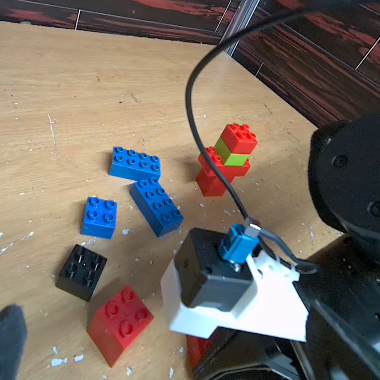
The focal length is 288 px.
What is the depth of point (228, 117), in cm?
58.8
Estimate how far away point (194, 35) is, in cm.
85.0
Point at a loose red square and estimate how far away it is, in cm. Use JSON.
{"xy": [120, 324], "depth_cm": 20.5}
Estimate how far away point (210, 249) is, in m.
0.16
